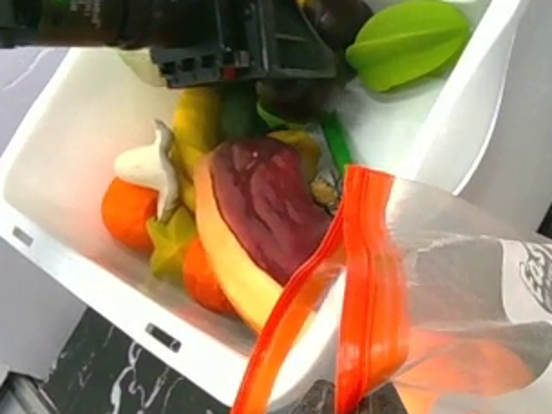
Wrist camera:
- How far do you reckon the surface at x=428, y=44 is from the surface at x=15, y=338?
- Best guess: 49.1 centimetres.
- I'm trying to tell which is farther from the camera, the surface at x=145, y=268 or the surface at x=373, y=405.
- My answer is the surface at x=145, y=268.
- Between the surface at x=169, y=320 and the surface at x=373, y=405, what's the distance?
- Straight line: 31.0 centimetres.
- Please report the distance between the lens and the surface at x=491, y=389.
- It's about 13.7 centimetres away.
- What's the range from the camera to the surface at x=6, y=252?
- It's about 76.3 centimetres away.
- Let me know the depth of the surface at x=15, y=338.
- Its depth is about 79.1 centimetres.
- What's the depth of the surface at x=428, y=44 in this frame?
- Around 55.7 centimetres.
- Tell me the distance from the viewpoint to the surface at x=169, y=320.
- That's 42.4 centimetres.
